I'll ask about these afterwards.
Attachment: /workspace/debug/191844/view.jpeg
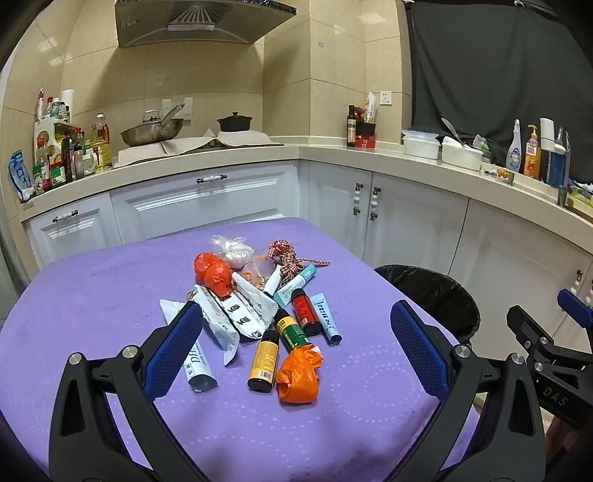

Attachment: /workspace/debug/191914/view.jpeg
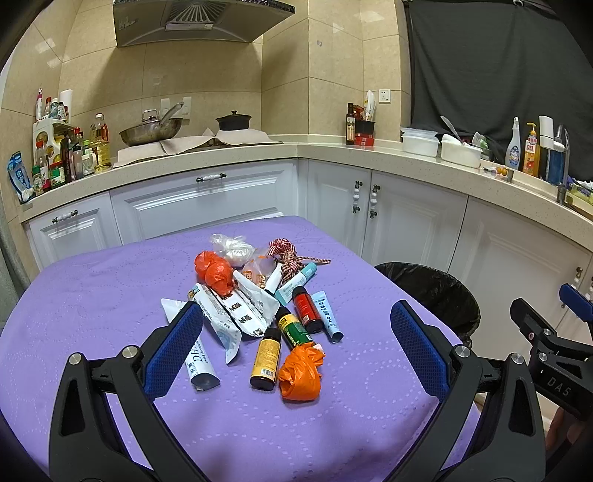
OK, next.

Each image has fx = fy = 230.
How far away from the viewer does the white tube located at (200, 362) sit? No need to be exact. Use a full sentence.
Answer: The white tube located at (200, 362) lies at roughly 179 mm from the camera.
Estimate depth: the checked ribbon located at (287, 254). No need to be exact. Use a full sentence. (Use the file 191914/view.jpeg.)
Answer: The range from the camera to the checked ribbon located at (287, 254) is 363 mm.
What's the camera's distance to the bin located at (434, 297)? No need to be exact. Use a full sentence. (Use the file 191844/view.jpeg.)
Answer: From where the picture was taken, the bin located at (434, 297) is about 490 mm away.
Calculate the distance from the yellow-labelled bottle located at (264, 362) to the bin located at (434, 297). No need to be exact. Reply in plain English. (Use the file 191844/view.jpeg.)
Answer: Straight-line distance, the yellow-labelled bottle located at (264, 362) to the bin located at (434, 297): 479 mm.
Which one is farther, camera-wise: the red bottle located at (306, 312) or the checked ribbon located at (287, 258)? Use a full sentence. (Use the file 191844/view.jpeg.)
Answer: Between the red bottle located at (306, 312) and the checked ribbon located at (287, 258), the more distant from the lens is the checked ribbon.
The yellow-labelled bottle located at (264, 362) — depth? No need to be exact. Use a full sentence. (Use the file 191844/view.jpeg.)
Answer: The distance between the lens and the yellow-labelled bottle located at (264, 362) is 194 mm.
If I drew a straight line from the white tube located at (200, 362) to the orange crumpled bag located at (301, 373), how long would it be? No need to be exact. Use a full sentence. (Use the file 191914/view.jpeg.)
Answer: Measured point to point, the white tube located at (200, 362) and the orange crumpled bag located at (301, 373) are 96 mm apart.
